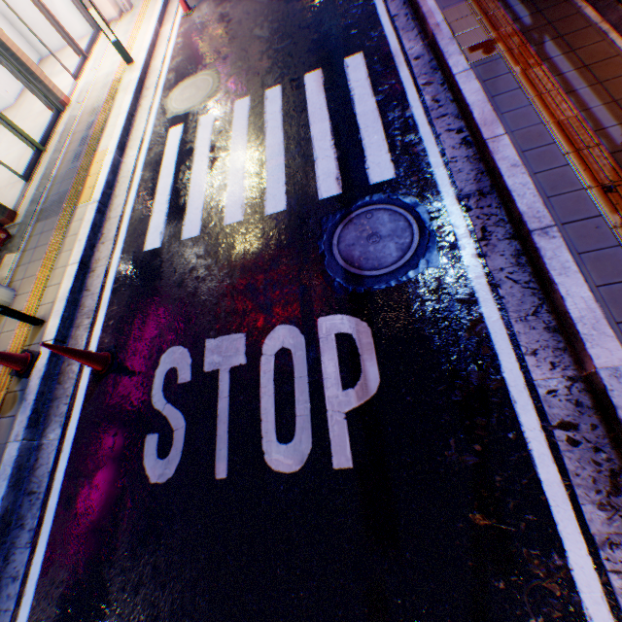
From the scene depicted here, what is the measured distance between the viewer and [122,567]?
3.13 m

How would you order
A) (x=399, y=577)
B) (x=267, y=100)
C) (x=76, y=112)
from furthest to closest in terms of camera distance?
(x=76, y=112), (x=267, y=100), (x=399, y=577)

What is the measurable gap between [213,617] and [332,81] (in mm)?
7346

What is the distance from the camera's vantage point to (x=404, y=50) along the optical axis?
5.17 meters

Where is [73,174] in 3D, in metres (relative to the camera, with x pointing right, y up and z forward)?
(-5.03, 2.89, 6.58)

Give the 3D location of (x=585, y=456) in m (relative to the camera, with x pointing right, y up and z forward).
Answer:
(2.11, -1.12, 2.39)

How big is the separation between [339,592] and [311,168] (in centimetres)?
494

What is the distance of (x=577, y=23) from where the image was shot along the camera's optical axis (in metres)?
3.96

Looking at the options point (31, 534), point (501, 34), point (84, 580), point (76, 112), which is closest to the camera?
point (84, 580)

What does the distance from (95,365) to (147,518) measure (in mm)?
2047

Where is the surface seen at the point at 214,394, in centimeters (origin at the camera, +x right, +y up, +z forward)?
(-113, -97, 362)

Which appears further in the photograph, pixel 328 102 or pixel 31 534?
pixel 328 102

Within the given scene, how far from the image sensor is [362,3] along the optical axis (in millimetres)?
6230

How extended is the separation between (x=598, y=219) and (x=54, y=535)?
257 inches

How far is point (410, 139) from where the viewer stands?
432 centimetres

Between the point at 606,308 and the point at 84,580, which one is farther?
the point at 84,580

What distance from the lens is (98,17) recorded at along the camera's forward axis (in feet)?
23.9

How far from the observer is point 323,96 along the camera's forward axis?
17.5ft

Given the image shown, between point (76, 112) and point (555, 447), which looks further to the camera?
point (76, 112)

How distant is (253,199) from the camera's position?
4.81 metres

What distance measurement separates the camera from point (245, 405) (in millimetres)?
3443

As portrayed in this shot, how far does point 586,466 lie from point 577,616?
0.96 metres

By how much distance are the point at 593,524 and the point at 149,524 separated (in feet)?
12.8
